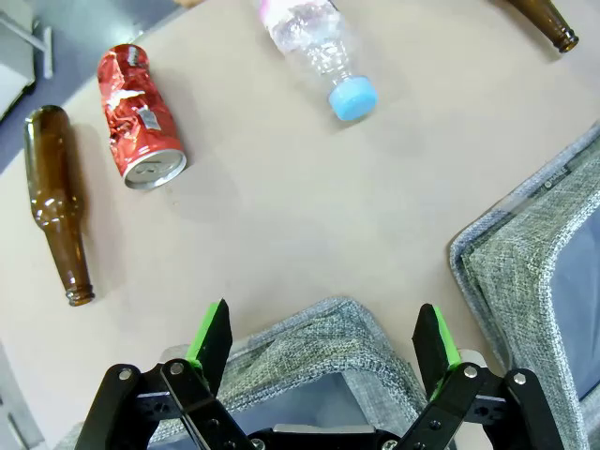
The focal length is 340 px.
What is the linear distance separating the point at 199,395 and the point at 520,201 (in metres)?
0.250

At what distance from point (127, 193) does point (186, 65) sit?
12.8 cm

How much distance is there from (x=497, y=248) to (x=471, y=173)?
0.087 metres

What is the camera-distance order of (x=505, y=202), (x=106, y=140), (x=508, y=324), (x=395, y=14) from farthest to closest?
1. (x=106, y=140)
2. (x=395, y=14)
3. (x=505, y=202)
4. (x=508, y=324)

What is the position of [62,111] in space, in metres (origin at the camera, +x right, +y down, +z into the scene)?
(-0.240, -0.120, 0.269)

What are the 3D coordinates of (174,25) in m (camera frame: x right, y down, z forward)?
(-0.126, -0.206, 0.283)

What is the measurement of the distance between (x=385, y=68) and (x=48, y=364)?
0.436m

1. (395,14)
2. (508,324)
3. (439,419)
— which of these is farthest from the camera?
(395,14)

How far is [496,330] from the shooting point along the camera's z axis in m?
0.209

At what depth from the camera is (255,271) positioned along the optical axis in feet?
0.814

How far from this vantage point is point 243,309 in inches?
9.72

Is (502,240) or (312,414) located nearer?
(502,240)

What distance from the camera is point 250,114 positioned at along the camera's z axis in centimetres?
26.0

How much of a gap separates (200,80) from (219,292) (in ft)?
0.597

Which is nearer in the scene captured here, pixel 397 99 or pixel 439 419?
pixel 439 419

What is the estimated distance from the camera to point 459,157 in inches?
9.16

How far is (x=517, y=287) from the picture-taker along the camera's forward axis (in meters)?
0.137

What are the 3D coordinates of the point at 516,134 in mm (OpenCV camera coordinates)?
(173, -76, 227)

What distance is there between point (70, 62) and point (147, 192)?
4.900ft

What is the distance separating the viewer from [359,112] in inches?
8.94

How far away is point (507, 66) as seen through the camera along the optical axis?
0.758ft

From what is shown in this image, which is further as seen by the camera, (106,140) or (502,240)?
(106,140)

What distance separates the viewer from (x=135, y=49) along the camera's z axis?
0.244m
